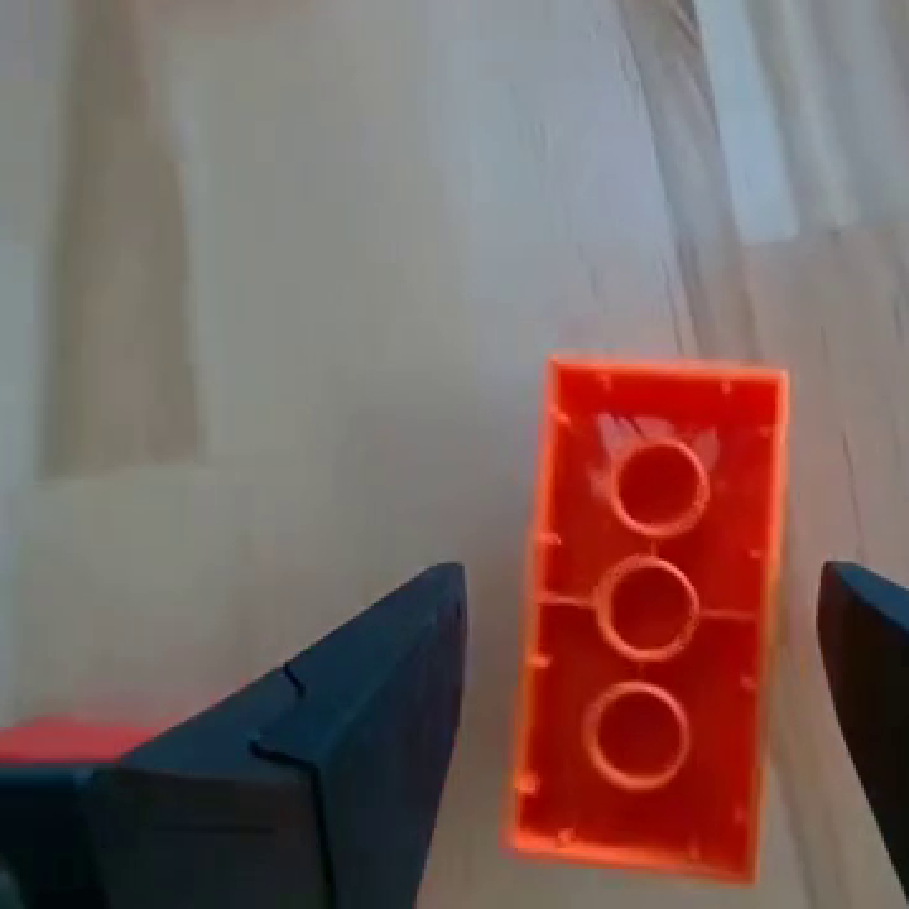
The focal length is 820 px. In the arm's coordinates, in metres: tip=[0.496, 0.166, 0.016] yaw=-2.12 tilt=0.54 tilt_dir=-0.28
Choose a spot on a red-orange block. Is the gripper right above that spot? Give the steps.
Red-orange block: at (650, 650)
Going straight down, the gripper lands at: (651, 595)
Offset right in the picture ≈ 0.001 m
Offset up in the picture ≈ -0.007 m
Picture right, in the arm's axes = (cos(yaw), sin(yaw)) = (cos(-2.12), sin(-2.12)) = (-0.522, -0.853)
Picture up, in the arm's axes = (-sin(yaw), cos(yaw)) = (0.853, -0.522)
Move = offset right * picture right + offset up * picture up = 0.001 * (-0.522, -0.853) + (-0.007) * (0.853, -0.522) = (-0.006, 0.003) m
New position = tip + move = (0.496, 0.166) + (-0.006, 0.003) = (0.490, 0.169) m
Distance to move = sqrt((-0.006)^2 + 0.003^2) = 0.007 m
Lined up (within 0.02 m)? 0.007 < 0.02, so yes
